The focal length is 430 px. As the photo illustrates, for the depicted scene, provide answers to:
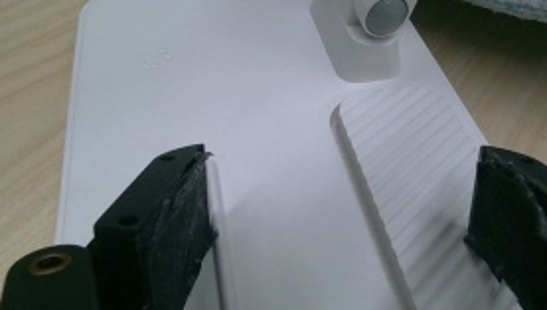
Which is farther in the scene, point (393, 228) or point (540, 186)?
point (393, 228)

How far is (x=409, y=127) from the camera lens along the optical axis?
13.3 cm

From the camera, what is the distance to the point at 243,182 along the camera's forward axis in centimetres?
12.3

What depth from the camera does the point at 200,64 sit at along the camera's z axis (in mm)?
152

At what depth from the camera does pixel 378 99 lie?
0.14m

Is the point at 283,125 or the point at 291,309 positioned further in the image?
the point at 283,125

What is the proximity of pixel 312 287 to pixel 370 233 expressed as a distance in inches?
0.87

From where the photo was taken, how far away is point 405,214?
0.377 ft

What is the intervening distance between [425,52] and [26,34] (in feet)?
0.50

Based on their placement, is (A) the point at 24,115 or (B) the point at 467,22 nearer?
(A) the point at 24,115

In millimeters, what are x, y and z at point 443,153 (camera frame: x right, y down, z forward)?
(52, -1, 128)

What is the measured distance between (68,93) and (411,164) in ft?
0.39

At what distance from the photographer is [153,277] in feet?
0.22

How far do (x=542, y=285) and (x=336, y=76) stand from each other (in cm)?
9.7

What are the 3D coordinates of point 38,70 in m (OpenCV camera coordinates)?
(-0.084, -0.031, 0.161)

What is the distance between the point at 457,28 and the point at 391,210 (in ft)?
0.39

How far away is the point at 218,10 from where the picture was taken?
0.17 m

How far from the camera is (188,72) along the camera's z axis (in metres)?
0.15

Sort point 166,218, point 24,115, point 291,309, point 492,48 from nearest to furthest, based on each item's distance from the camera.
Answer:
point 166,218, point 291,309, point 24,115, point 492,48

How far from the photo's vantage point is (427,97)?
0.464 ft

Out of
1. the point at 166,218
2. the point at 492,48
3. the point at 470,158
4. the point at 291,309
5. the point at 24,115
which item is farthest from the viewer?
the point at 492,48

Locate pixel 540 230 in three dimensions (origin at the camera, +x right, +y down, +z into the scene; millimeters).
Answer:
(47, 13, 71)

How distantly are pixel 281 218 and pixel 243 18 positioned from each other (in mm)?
86
